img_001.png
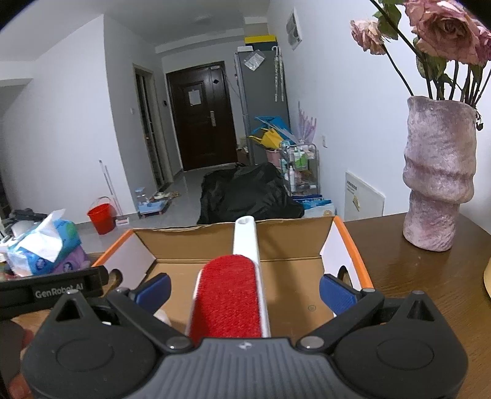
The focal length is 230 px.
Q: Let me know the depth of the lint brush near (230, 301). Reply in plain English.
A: The lint brush near (230, 301) sits 15.3 cm from the camera.
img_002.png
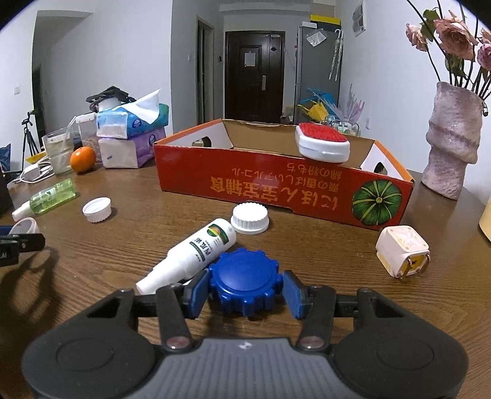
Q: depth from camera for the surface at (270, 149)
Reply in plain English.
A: The surface at (270, 149) sits 46.0 cm from the camera.
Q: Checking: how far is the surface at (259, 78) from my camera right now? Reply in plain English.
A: The surface at (259, 78) lies at roughly 387.0 cm from the camera.
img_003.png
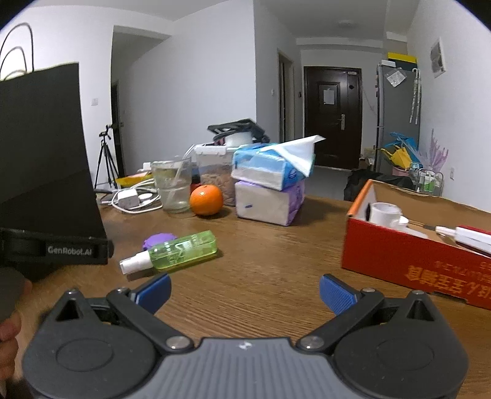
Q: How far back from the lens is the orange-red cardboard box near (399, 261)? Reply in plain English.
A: Along the camera's viewing axis, the orange-red cardboard box near (399, 261) is 21.5 cm out.
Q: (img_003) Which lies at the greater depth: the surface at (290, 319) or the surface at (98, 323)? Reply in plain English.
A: Between the surface at (290, 319) and the surface at (98, 323), the object deeper in the scene is the surface at (290, 319).
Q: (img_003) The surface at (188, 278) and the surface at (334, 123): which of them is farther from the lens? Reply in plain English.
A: Ranking the surface at (188, 278) and the surface at (334, 123) by depth, the farther comes out as the surface at (334, 123).
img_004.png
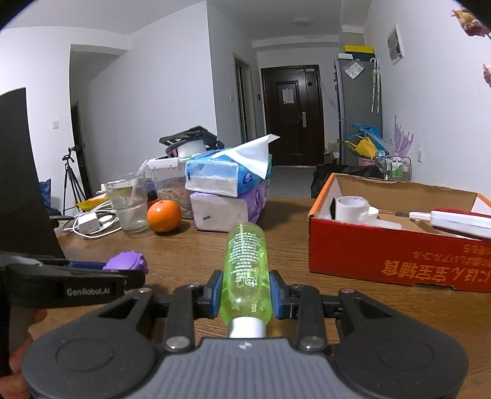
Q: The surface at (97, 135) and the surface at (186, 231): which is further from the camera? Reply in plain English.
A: Comparing the surface at (186, 231) and the surface at (97, 135), the more distant object is the surface at (97, 135).
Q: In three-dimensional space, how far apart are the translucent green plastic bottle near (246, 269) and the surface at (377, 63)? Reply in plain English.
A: From the translucent green plastic bottle near (246, 269) to the surface at (377, 63) it is 313.1 cm.
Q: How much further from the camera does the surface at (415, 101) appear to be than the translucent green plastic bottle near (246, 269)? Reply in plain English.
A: The distance from the camera to the surface at (415, 101) exceeds that to the translucent green plastic bottle near (246, 269) by 109.5 cm.
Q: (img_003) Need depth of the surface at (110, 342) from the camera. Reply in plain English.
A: The surface at (110, 342) is at a depth of 4.8 cm.
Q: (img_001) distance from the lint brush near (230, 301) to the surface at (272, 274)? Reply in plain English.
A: Measured in 3D, the distance from the lint brush near (230, 301) to the surface at (272, 274) is 17.2 cm.
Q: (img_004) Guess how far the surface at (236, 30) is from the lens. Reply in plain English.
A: The surface at (236, 30) has a depth from the camera of 275.8 cm.
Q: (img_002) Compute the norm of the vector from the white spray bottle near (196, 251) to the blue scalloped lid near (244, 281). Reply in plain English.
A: Going straight from the white spray bottle near (196, 251) to the blue scalloped lid near (244, 281) covers 5.5 cm.
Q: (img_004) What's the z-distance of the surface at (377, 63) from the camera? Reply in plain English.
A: The surface at (377, 63) lies at roughly 195.3 cm from the camera.
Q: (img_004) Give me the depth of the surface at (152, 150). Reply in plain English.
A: Judging by eye, the surface at (152, 150) is 283.2 cm from the camera.
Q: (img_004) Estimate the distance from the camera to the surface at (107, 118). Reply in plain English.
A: The estimated depth of the surface at (107, 118) from the camera is 284.1 cm.
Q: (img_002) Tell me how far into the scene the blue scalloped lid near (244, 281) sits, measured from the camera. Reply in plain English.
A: Along the camera's viewing axis, the blue scalloped lid near (244, 281) is 13.5 cm out.
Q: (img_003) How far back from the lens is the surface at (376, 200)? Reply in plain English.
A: The camera is separated from the surface at (376, 200) by 41.0 cm.
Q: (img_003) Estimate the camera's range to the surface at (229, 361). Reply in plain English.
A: The estimated depth of the surface at (229, 361) from the camera is 4.9 cm.
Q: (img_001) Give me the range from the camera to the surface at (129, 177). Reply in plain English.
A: From the lens, the surface at (129, 177) is about 243.5 cm away.
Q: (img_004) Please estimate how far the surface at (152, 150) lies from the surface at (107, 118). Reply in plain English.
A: Measured in 3D, the distance from the surface at (152, 150) to the surface at (107, 118) is 112.6 cm.
